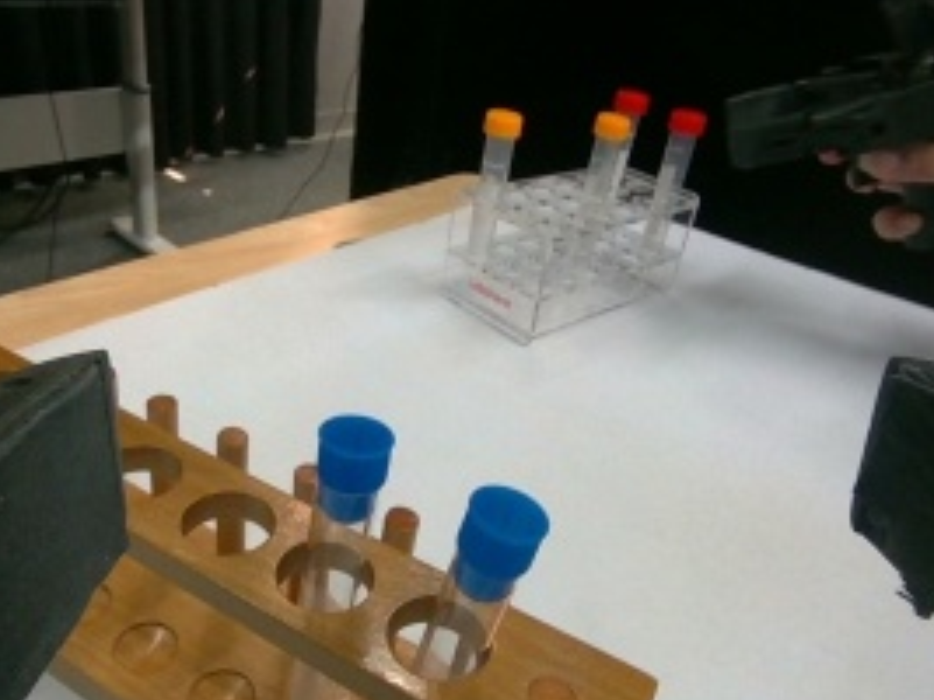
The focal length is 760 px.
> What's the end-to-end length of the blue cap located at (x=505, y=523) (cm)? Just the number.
2.3
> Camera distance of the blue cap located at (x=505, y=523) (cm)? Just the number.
14.8
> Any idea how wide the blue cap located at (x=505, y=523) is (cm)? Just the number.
1.4
